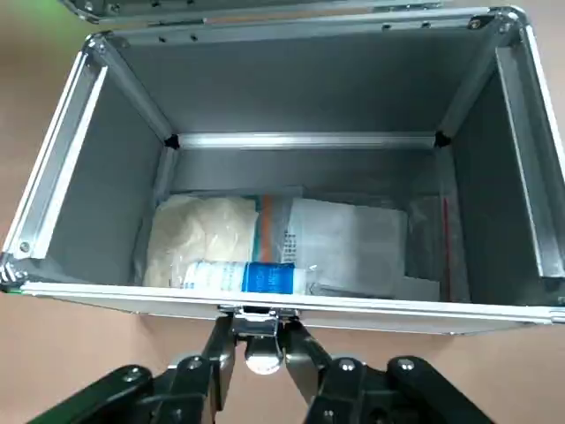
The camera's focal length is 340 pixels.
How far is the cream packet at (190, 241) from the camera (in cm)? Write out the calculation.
Physical size ≈ 8.0 cm
Endpoints: (149, 240), (253, 244)
Apparent size = √((253 - 149)² + (244 - 240)²) = 104 px
Distance = focal length · physical size / apparent size = 340 · 8.0 / 104 = 26.2 cm
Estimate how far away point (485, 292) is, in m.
0.21
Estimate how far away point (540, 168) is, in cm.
16.2
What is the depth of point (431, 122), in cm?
26.6
